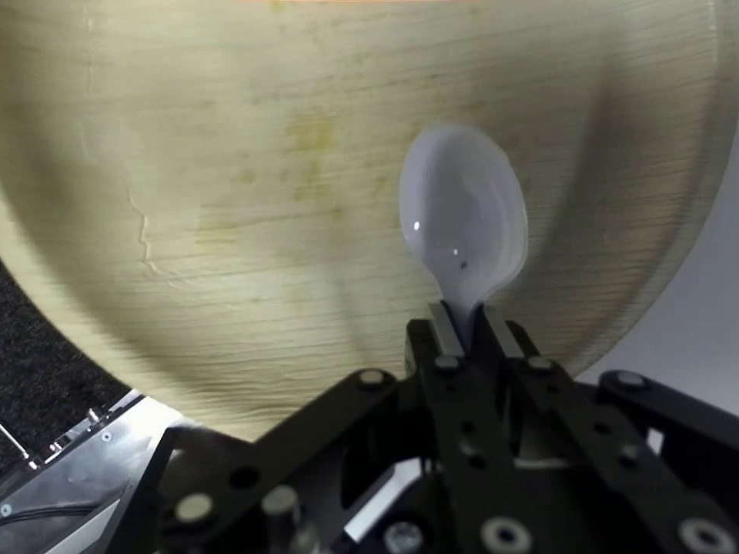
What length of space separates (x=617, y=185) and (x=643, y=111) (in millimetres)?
28

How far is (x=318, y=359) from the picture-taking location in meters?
0.198

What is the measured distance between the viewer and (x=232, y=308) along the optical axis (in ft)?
0.611

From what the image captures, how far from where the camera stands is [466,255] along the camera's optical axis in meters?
0.168

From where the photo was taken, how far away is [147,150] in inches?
6.70

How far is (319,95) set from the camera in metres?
0.187

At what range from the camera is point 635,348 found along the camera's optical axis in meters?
0.224

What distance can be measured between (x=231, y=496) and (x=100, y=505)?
69.5 cm

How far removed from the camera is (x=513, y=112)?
20.2 centimetres

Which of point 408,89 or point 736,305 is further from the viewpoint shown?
point 736,305

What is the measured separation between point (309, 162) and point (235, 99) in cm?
3.3

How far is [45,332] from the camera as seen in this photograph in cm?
89.1

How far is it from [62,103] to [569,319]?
0.635 feet

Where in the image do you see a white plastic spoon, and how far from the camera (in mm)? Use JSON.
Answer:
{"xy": [464, 215], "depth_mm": 166}

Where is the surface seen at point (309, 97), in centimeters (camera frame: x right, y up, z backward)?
(-2.1, 6.4, -18.6)

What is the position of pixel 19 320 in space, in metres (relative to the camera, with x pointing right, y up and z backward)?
(-0.593, -0.074, -0.881)

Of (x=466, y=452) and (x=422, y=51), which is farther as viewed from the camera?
(x=422, y=51)

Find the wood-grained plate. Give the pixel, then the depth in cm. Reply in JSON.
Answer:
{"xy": [182, 191], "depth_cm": 17.7}

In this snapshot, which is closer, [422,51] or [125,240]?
[125,240]
